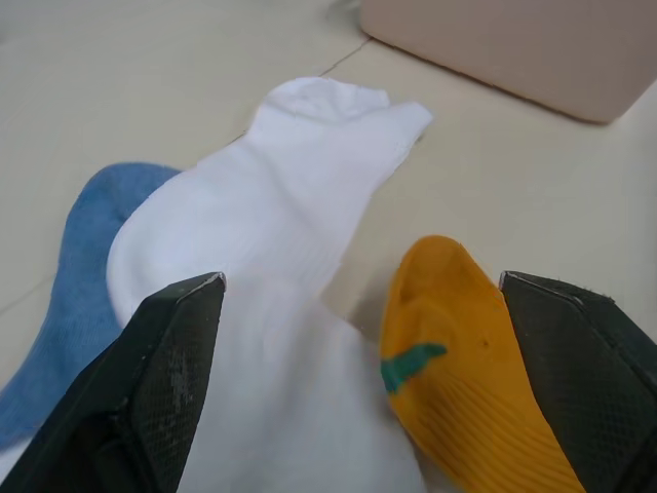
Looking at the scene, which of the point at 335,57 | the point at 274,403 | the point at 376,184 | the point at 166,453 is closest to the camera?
the point at 166,453

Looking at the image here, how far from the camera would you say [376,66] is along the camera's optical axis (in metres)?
0.31

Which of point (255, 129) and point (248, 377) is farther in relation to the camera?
point (255, 129)

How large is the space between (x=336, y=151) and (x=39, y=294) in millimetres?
154

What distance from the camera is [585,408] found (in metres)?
0.07

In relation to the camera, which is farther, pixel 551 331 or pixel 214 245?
pixel 214 245

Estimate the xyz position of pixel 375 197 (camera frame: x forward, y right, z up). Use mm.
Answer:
(214, 26, 25)

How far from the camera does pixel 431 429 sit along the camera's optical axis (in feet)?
0.40

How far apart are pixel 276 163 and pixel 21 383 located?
142 millimetres

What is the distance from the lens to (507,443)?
11.2 centimetres

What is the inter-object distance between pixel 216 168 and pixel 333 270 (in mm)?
74

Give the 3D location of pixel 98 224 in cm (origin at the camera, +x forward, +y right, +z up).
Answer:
(17.1, -9.7, 0.9)

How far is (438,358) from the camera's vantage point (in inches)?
4.99

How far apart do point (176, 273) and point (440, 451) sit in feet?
0.36

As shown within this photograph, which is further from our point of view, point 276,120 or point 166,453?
point 276,120

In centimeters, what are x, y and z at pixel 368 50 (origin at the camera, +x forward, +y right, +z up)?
(32.3, 3.4, 15.6)

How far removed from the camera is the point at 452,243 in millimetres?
146

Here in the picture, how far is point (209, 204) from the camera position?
17.5 centimetres

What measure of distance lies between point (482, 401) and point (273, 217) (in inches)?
4.40

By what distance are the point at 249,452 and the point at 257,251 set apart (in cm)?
7.7

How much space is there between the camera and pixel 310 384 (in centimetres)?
13.6

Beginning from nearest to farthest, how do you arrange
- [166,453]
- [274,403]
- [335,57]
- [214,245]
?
1. [166,453]
2. [274,403]
3. [214,245]
4. [335,57]

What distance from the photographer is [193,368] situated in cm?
7.9
